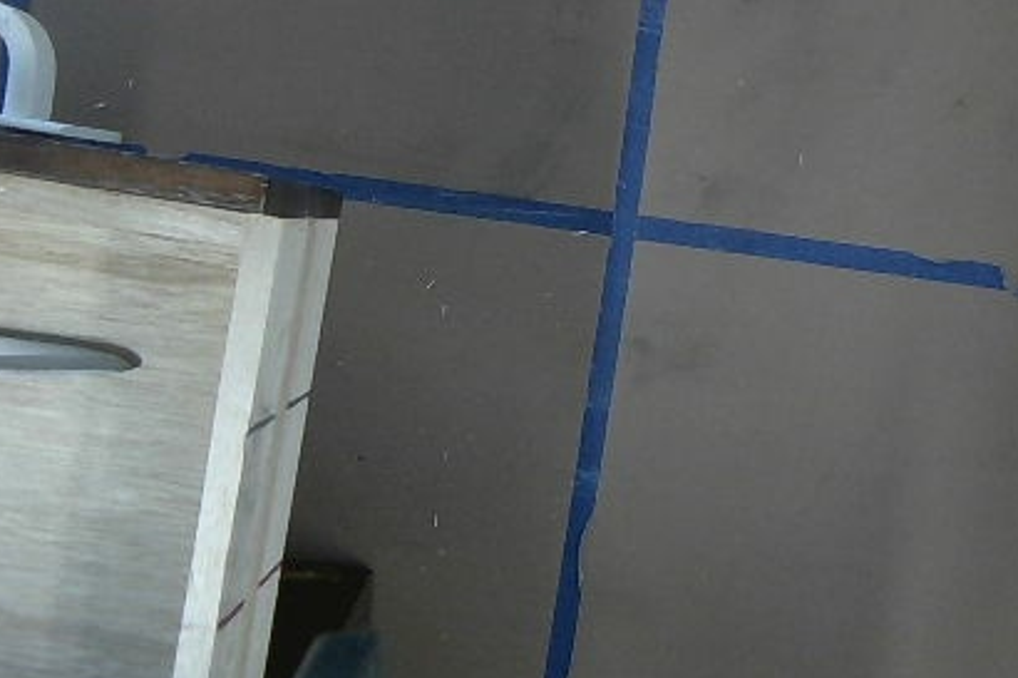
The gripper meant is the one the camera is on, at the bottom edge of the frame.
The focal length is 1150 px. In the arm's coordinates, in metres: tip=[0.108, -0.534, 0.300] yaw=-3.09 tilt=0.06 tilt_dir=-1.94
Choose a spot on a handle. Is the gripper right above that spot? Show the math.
Handle: at (31, 60)
Going straight down, the gripper lands at: (661, 338)
Error right in the picture ~ -0.169 m
Error up in the picture ~ 0.100 m
Picture right, in the arm's axes = (cos(yaw), sin(yaw)) = (cos(-3.09), sin(-3.09)) = (-0.999, -0.052)
Picture up, in the arm's axes = (-sin(yaw), cos(yaw)) = (0.052, -0.999)
Move = error right * picture right + error up * picture up = -0.169 * (-0.999, -0.052) + 0.100 * (0.052, -0.999) = (0.174, -0.091) m
Goal = tip + move = (0.108, -0.534) + (0.174, -0.091) = (0.282, -0.625) m
Distance to move = sqrt(0.174**2 + (-0.091)**2) = 0.196 m
Lined up (within 0.02 m)? 0.196 >= 0.02, so no
